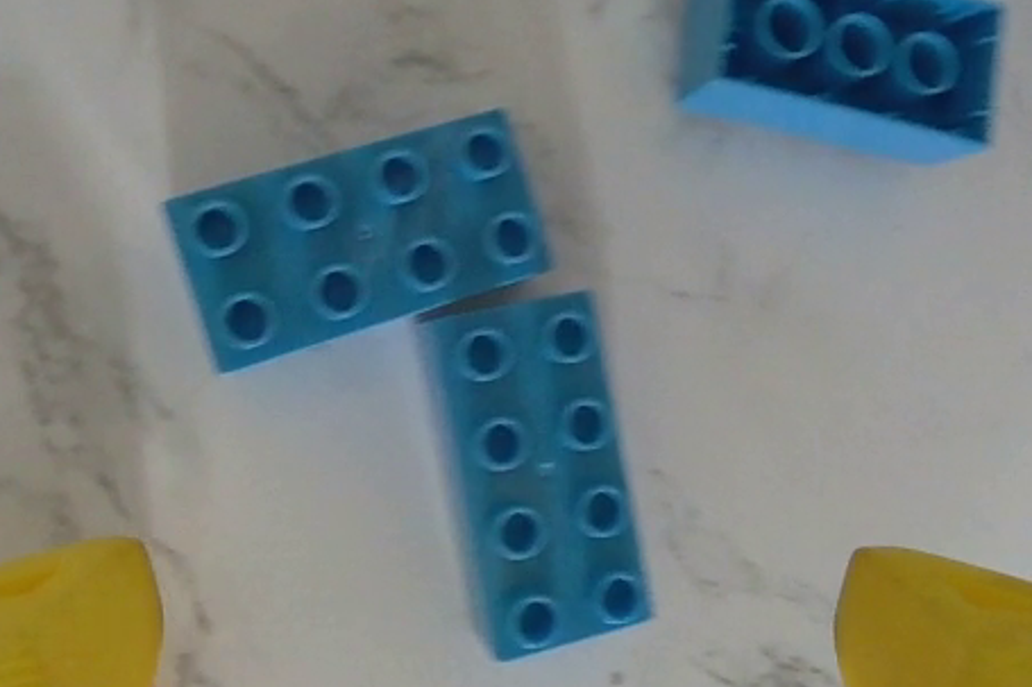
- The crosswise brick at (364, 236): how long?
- Approximately 6.2 centimetres.
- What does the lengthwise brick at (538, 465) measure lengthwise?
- Maybe 6.3 centimetres.
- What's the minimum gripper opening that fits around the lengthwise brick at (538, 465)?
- roughly 3.1 centimetres
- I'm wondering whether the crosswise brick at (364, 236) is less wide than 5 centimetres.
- Yes.
